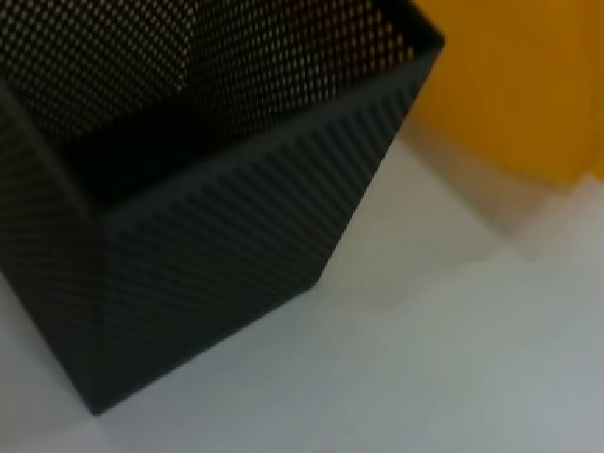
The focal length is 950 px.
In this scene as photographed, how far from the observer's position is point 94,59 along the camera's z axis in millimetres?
236

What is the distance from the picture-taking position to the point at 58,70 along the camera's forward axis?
0.230m

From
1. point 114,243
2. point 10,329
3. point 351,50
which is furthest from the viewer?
point 10,329

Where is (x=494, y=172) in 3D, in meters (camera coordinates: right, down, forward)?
(0.059, -0.017, 0.295)

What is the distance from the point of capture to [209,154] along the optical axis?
0.271 metres

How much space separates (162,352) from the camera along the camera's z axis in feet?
0.731

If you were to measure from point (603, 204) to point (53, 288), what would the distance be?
0.178m

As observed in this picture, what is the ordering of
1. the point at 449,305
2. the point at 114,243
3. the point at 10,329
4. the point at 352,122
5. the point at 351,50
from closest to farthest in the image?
the point at 114,243, the point at 352,122, the point at 351,50, the point at 10,329, the point at 449,305

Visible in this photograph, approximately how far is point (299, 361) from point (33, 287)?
74 millimetres

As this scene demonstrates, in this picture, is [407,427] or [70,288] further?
[407,427]

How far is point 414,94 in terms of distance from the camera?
7.13 inches

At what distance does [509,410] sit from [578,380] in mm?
23

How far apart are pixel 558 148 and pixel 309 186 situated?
0.322 ft

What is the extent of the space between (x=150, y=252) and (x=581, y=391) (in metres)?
0.151

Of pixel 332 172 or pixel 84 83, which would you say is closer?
pixel 332 172

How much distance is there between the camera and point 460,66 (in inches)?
10.50

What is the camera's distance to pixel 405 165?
29.0cm

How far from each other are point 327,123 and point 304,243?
59 millimetres

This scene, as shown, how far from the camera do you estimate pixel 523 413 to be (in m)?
0.259

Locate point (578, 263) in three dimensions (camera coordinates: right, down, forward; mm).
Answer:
(82, 11, 286)

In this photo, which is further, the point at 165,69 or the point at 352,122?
the point at 165,69

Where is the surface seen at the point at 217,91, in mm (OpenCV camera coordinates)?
(-23, -36, 255)

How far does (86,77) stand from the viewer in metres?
0.239
